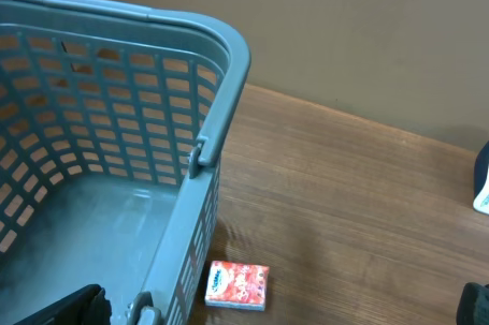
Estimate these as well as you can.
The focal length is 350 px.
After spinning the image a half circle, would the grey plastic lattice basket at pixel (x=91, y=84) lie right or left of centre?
right
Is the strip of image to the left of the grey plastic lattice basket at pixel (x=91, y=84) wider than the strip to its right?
no
